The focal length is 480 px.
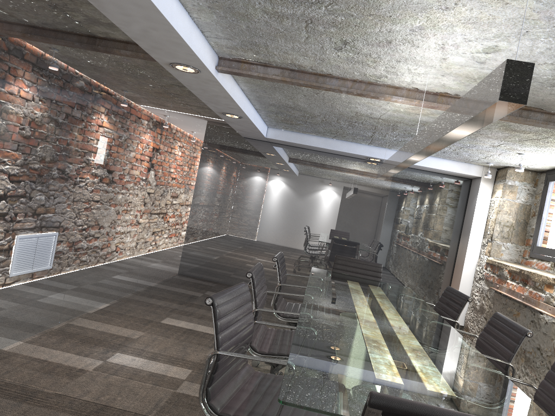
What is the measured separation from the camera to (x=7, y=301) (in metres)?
3.00

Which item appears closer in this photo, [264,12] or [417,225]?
[264,12]

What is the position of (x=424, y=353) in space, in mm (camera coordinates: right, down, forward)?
(651, 649, 2135)

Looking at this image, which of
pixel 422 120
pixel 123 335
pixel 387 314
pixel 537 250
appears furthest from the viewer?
pixel 537 250

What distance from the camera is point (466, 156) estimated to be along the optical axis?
5.38 metres

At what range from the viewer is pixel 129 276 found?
4.91 meters

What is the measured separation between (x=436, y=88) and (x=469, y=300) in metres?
1.54

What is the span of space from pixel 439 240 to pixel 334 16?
181 inches

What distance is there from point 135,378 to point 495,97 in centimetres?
260

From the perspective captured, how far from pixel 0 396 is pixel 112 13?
202 cm

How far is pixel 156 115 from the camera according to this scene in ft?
15.7

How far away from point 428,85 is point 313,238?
11.9 feet

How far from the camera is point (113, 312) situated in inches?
168

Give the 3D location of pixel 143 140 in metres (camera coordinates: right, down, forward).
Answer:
(-1.28, -0.64, 4.59)

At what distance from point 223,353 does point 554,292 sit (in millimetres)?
3172

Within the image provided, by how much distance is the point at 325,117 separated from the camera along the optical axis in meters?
4.72

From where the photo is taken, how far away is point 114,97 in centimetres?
385

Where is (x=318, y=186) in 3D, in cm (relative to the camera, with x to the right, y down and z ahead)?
(55, -29, 644)

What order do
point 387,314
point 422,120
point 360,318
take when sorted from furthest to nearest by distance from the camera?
point 422,120
point 387,314
point 360,318

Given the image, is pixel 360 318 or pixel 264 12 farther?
pixel 360 318

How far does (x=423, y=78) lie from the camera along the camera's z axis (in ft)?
9.54

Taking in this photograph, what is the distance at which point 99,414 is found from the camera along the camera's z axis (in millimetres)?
2463

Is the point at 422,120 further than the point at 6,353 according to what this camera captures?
Yes
